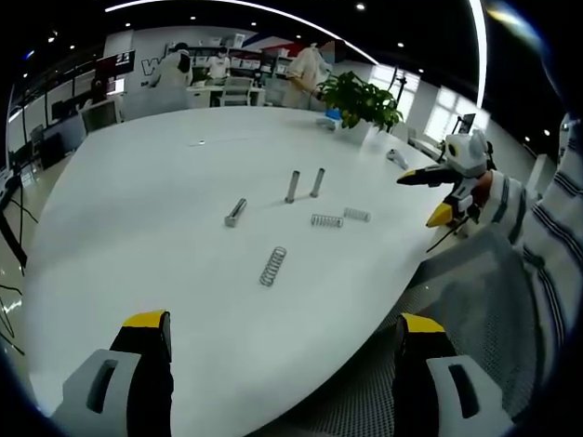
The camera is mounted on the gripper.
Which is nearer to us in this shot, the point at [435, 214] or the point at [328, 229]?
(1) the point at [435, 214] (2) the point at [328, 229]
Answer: (1) the point at [435, 214]
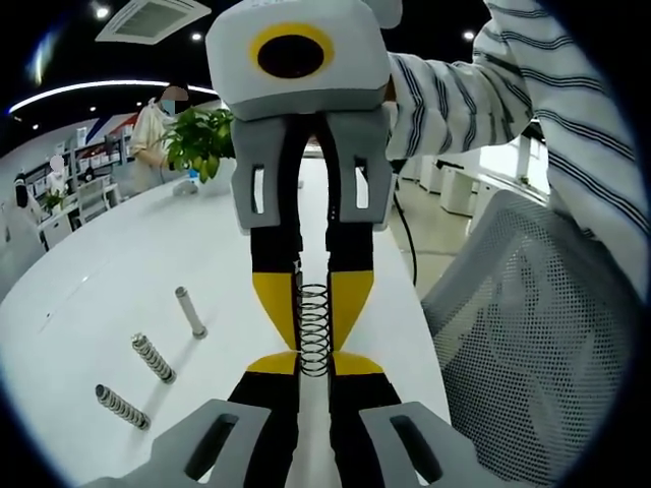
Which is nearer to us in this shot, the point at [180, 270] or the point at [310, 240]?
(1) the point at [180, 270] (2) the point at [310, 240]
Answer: (1) the point at [180, 270]
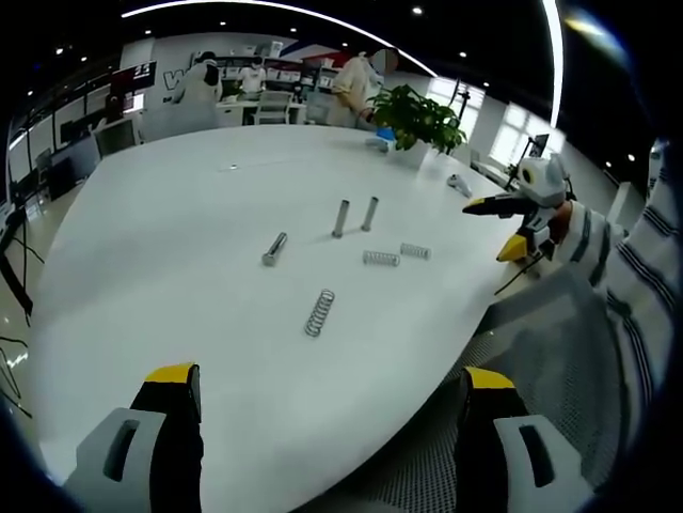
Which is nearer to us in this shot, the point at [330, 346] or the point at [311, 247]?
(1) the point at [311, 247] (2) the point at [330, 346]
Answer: (2) the point at [330, 346]
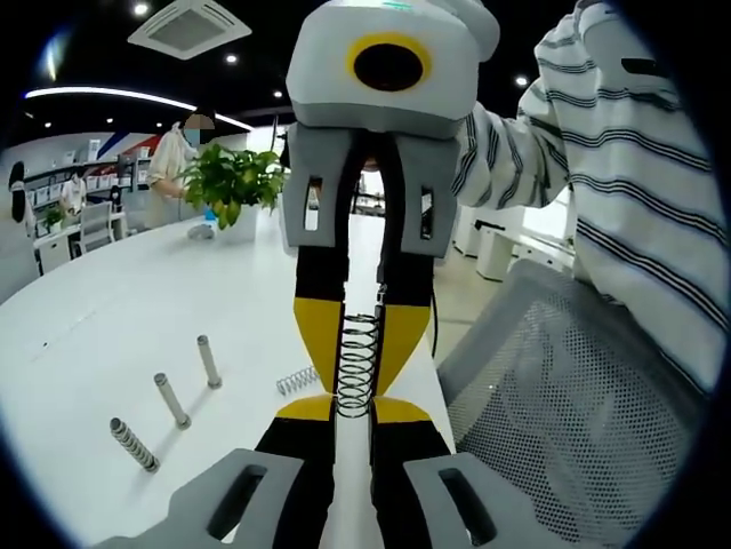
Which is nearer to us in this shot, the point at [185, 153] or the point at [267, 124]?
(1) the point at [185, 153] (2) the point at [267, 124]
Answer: (1) the point at [185, 153]
